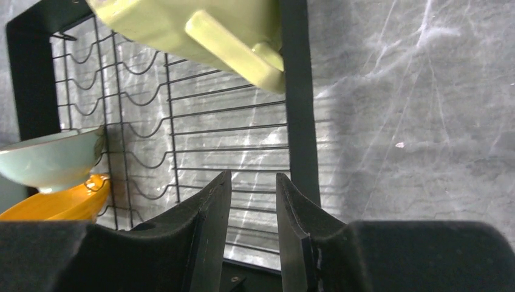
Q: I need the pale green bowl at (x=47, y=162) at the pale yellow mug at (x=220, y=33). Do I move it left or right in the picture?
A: right
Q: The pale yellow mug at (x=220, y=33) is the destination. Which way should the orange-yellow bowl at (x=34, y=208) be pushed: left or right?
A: right
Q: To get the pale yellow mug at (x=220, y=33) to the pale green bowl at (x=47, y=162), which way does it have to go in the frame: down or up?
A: down
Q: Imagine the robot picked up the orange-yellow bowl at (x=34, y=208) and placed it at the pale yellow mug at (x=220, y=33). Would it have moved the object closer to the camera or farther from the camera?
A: closer
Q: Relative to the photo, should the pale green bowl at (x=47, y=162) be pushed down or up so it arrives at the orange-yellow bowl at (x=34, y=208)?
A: down
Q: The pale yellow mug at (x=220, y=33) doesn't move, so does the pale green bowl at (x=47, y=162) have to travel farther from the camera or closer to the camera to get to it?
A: closer
